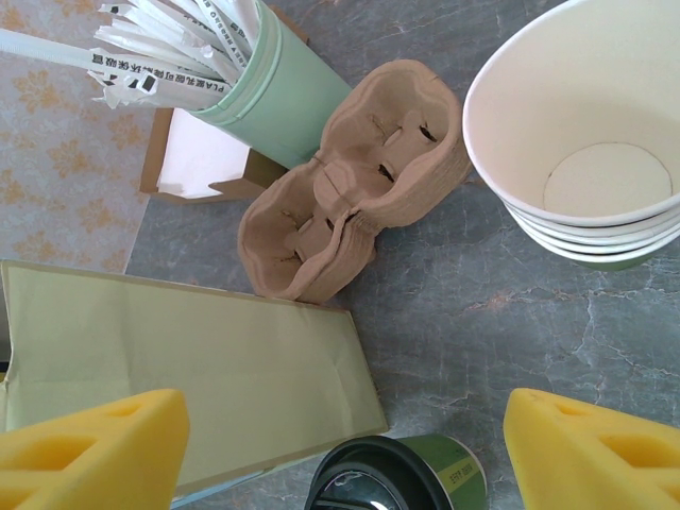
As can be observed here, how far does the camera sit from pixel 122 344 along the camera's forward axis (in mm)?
200

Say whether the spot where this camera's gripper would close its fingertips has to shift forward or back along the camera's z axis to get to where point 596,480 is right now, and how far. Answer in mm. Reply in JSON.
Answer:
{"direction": "back", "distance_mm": 31}

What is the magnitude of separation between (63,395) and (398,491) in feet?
0.52

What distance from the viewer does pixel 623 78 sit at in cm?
17.7

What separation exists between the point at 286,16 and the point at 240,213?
253mm

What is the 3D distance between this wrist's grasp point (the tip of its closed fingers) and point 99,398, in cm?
14.2

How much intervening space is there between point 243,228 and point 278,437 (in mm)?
189

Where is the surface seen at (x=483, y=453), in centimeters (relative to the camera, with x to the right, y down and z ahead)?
(10.1, 14.6, 29.8)

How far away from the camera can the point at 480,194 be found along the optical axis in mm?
341

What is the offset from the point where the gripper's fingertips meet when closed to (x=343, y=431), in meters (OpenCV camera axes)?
(-0.001, 0.091, 0.195)

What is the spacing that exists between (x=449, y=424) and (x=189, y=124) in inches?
18.76

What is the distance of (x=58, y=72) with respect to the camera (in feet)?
1.90

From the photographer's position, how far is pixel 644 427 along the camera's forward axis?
0.234 ft

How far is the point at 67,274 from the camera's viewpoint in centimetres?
19.5

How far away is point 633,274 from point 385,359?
0.19 metres

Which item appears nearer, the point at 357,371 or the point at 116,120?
the point at 357,371

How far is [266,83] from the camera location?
31.1 cm

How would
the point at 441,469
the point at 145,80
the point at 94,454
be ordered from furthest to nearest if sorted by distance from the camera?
the point at 145,80 > the point at 441,469 > the point at 94,454

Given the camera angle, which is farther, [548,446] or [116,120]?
[116,120]

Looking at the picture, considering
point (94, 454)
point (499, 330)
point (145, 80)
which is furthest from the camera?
point (499, 330)

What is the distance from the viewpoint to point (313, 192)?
0.36 metres

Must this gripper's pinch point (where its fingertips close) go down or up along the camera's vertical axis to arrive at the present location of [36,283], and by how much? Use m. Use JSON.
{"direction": "up", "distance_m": 0.021}

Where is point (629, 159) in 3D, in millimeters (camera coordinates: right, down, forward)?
(154, -49, 222)

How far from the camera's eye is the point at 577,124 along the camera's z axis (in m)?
0.21

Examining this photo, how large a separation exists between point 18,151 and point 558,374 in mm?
693

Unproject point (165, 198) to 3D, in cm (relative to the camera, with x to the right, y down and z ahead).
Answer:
(-24.2, -7.2, 56.0)

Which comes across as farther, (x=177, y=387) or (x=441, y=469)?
(x=441, y=469)
